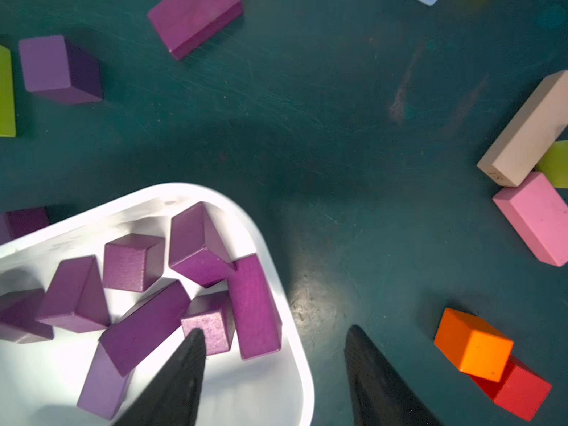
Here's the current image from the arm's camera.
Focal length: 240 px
Prompt: Which direction would be a mistaken instruction for sliding from the oblong purple brick seen at (x=256, y=316) over to the tan block seen at (x=536, y=111) in this image, right or left?
Response: left

Prompt: Suppose a hand passes sideways just in front of the lens, blocking the oblong purple brick seen at (x=256, y=316) later than the tan block seen at (x=536, y=111). From which side, left or right, did it enter?
Response: right

